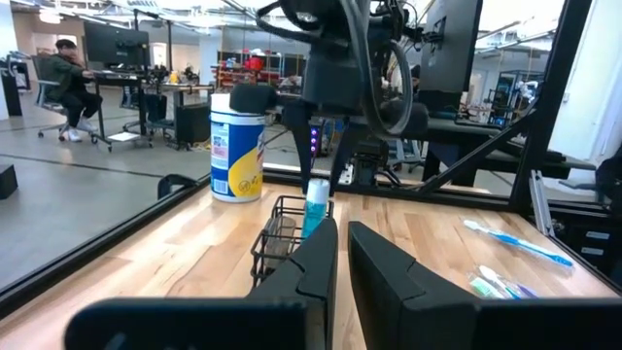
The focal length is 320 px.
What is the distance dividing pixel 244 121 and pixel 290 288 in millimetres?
476

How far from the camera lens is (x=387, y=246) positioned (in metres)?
0.083

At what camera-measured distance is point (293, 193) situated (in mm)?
578

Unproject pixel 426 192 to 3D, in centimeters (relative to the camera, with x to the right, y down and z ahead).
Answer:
(21.7, 2.9, 60.6)

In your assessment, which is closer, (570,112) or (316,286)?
(316,286)

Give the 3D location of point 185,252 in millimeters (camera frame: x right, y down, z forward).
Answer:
(-160, 92, 389)

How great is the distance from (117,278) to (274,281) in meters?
0.351

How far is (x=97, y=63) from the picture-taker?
3294 millimetres

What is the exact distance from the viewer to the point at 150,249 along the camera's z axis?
1.272 feet

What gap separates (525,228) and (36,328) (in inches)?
25.21

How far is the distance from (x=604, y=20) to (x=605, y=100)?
0.792 meters

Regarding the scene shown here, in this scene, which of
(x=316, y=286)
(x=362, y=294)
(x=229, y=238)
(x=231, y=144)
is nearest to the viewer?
(x=316, y=286)

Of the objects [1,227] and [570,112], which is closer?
[1,227]

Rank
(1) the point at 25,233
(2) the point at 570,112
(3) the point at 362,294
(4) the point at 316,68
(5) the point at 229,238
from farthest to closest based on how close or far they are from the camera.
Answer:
(2) the point at 570,112 → (1) the point at 25,233 → (5) the point at 229,238 → (4) the point at 316,68 → (3) the point at 362,294

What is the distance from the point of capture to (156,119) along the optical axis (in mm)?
3720

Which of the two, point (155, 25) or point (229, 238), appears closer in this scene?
point (229, 238)

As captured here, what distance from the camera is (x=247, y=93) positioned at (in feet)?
1.012

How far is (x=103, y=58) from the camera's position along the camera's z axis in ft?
10.804

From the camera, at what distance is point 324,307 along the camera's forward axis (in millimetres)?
56

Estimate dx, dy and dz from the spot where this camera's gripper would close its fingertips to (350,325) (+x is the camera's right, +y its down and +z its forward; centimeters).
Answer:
(2.6, 12.4, 19.4)

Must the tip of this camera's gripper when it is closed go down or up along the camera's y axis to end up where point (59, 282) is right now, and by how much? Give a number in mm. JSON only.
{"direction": "down", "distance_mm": 90}

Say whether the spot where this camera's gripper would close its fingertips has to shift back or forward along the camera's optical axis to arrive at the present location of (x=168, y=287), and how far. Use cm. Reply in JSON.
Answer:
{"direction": "forward", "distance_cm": 22.1}

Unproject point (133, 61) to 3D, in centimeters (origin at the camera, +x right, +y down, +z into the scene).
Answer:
(-197.2, -127.6, 341.8)

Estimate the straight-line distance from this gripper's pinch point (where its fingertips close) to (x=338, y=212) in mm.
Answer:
410

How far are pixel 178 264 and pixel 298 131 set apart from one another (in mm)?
214

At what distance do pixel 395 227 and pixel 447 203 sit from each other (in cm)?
16.6

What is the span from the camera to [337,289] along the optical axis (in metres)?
0.349
